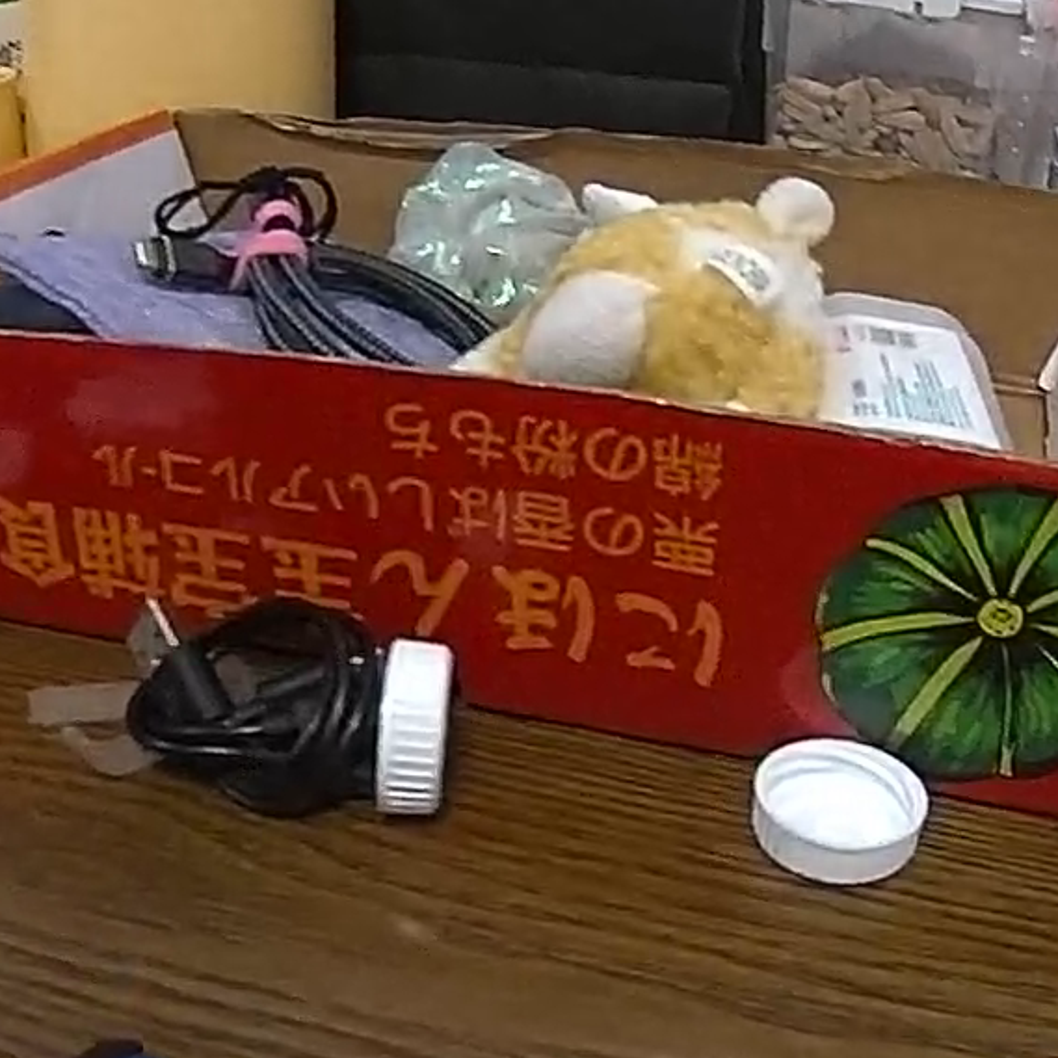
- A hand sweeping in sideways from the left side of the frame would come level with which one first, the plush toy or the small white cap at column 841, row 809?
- the plush toy
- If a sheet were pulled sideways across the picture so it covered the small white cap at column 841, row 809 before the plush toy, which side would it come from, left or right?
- right
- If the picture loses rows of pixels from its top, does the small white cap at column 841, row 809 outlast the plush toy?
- yes
